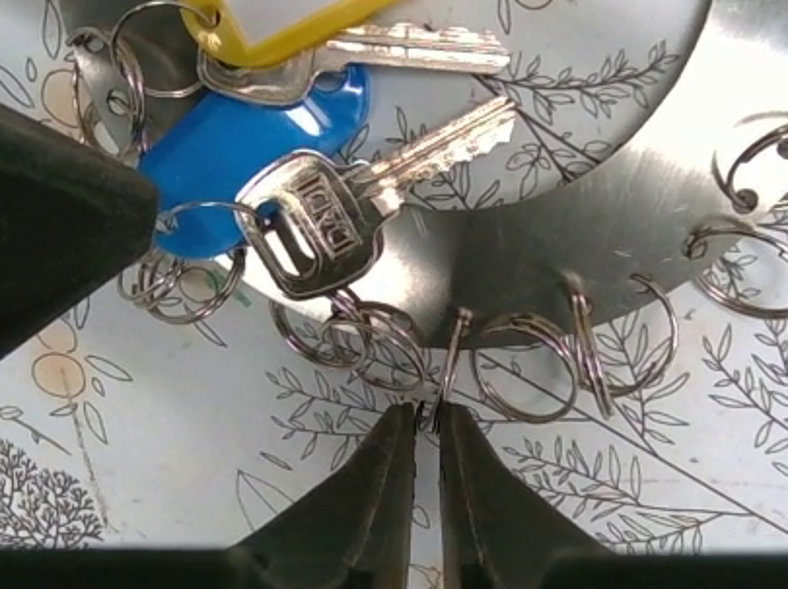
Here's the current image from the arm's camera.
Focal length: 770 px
To wedge a folded napkin into the gap between the blue tag seen at (226, 140) and the silver key seen at (403, 43), which side of the blue tag seen at (226, 140) should it go against, from the camera's view: left or right? Answer: right
If a robot asked for the leftmost of the silver key seen at (403, 43) and the blue tag seen at (226, 140) picked the silver key seen at (403, 43), did it make a mistake? Answer: yes
